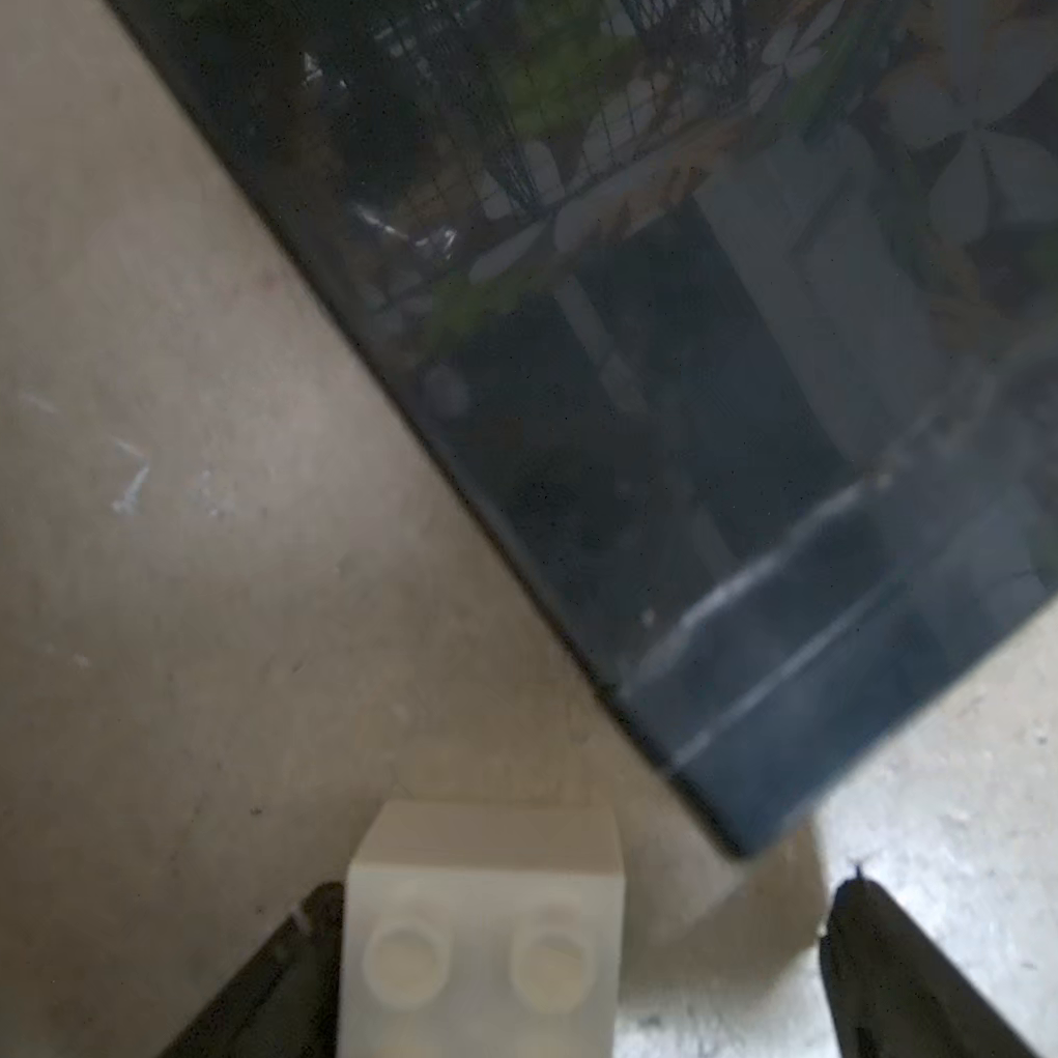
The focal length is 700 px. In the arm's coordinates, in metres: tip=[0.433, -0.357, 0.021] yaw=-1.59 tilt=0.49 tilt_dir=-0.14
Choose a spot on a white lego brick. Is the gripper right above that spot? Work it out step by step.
White lego brick: at (480, 974)
Spot straight below the gripper: (608, 924)
Error right in the image ~ -0.015 m
Error up in the image ~ 0.003 m
Image right, in the arm's axes = (cos(yaw), sin(yaw)) = (cos(-1.59), sin(-1.59)) = (-0.019, -1.000)
Image up, in the arm's axes = (-sin(yaw), cos(yaw)) = (1.000, -0.019)
Move = error right * image right + error up * image up = -0.015 * (-0.019, -1.000) + 0.003 * (1.000, -0.019) = (0.003, 0.015) m
Goal = tip + move = (0.433, -0.357) + (0.003, 0.015) = (0.436, -0.342) m
Distance to move = sqrt(0.003**2 + 0.015**2) = 0.015 m
Lined up (within 0.02 m)? 0.015 < 0.02, so yes
